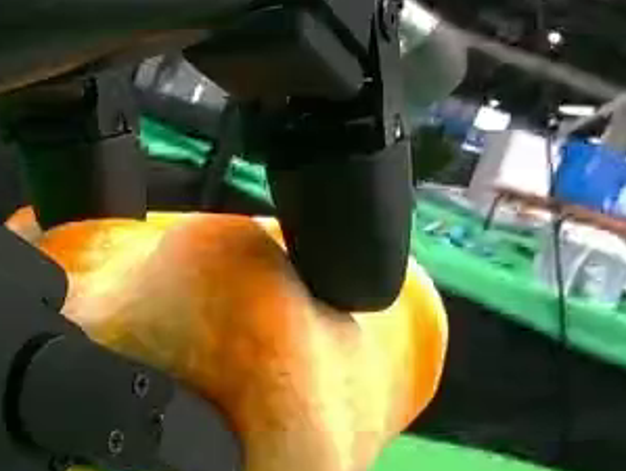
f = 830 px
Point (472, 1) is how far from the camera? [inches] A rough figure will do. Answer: 234 inches
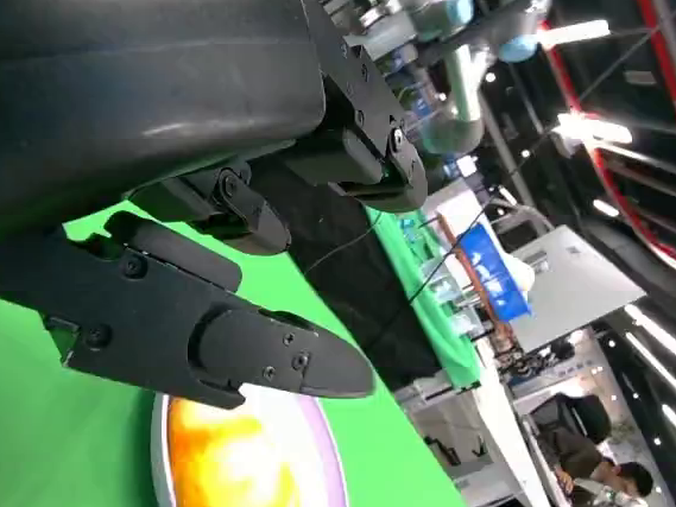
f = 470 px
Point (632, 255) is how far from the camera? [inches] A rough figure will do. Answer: 222 inches
